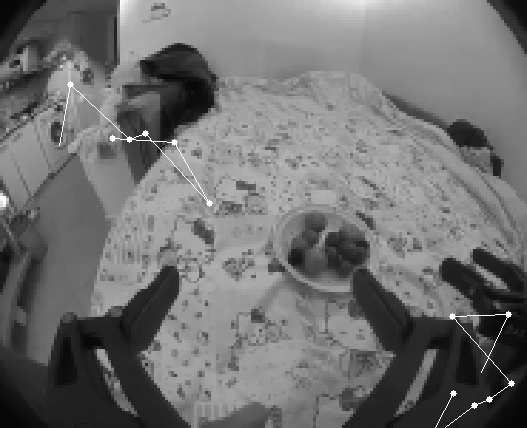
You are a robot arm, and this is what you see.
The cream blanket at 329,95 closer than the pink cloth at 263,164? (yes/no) no
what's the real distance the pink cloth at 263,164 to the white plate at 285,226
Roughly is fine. 22 cm
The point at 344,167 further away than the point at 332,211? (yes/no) yes
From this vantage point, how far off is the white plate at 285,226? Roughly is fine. 37 cm
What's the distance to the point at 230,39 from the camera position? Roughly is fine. 108 cm
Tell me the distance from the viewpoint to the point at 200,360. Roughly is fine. 19 cm
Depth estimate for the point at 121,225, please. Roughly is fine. 30 cm
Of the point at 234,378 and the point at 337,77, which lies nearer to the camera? the point at 234,378
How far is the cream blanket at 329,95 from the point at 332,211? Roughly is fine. 120 cm
